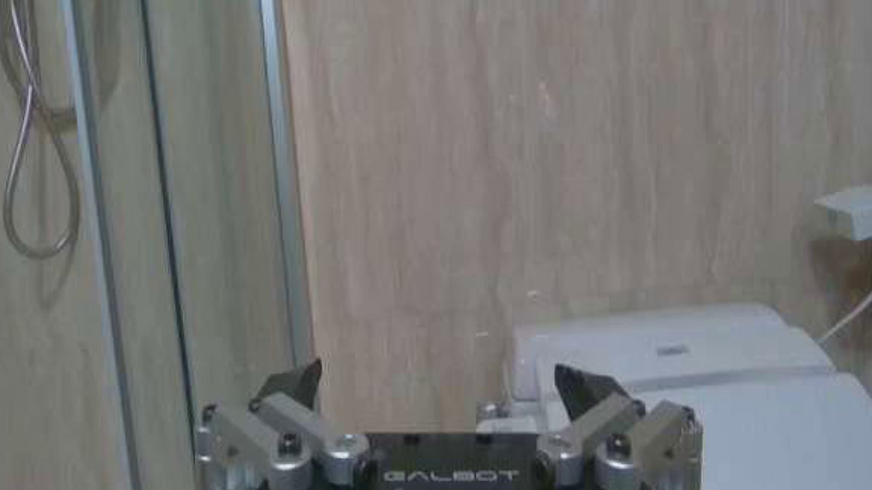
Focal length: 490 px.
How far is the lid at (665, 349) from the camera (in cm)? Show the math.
Physical size ~ 42.2 cm
Opposite edges: (509, 365), (806, 335)
Size in the image = sqrt((806 - 509)**2 + (365 - 335)**2) = 299 px
Distance = focal length * physical size / size in the image = 490 * 42.2 / 299 = 69.2 cm
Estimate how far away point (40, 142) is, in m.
0.96
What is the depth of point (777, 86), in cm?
86.4
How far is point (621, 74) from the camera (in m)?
0.89
